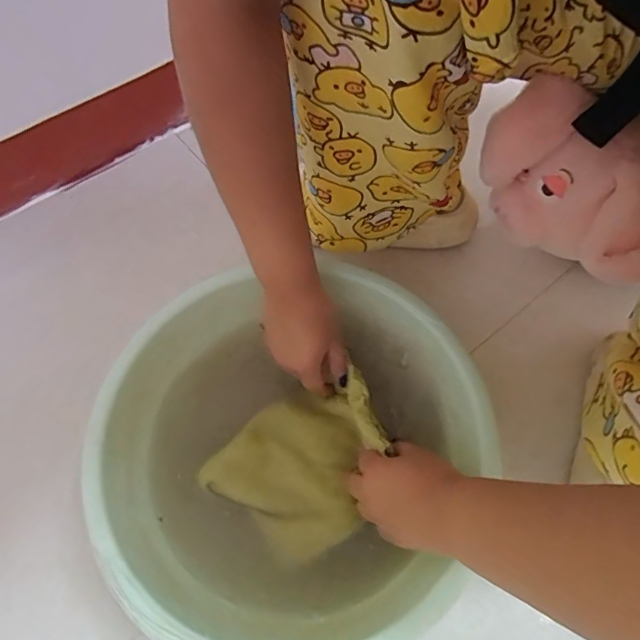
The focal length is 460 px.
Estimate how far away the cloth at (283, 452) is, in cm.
44.0
